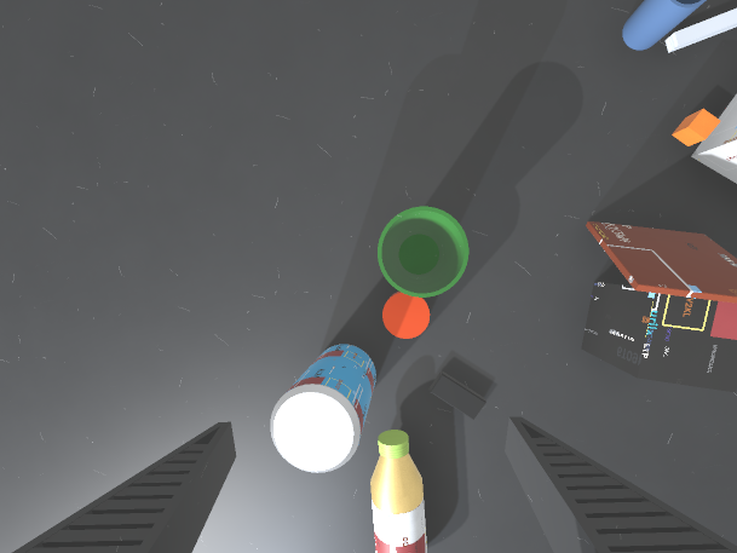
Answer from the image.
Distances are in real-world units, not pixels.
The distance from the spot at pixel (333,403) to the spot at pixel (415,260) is 16.4 cm.
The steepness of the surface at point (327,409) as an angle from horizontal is 0°.
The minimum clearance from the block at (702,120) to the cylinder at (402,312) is 26.9 cm.
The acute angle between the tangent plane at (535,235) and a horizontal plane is 0°.
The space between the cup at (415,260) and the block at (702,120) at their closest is 22.6 cm.
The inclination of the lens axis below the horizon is 83°.
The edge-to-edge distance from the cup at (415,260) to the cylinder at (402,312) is 1.2 cm.
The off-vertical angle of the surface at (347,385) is 0°.
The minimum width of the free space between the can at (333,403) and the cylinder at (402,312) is 3.7 cm.
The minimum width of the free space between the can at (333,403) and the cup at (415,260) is 8.1 cm.
